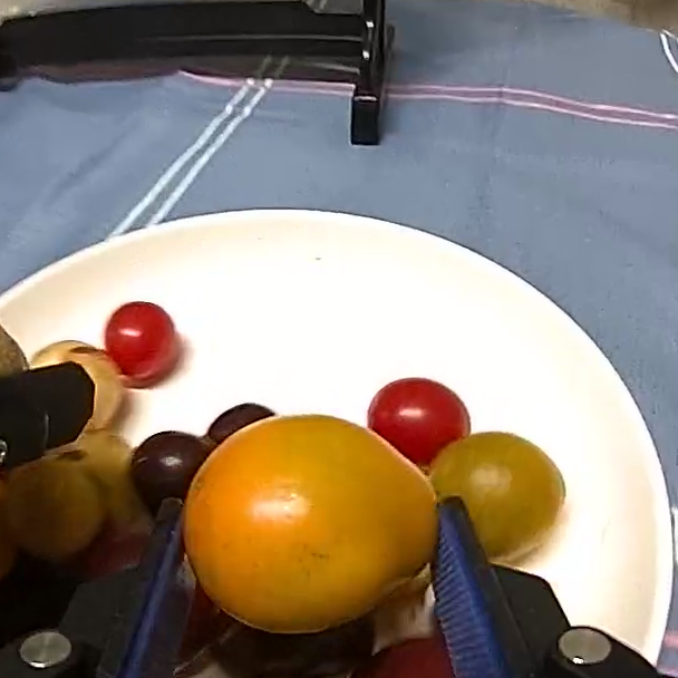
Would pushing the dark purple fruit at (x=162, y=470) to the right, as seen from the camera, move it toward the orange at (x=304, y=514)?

yes

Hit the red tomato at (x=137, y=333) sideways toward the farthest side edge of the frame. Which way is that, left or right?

right

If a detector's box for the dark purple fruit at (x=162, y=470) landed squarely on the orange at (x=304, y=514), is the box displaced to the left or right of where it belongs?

right

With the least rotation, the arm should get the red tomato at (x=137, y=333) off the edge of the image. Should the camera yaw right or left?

right

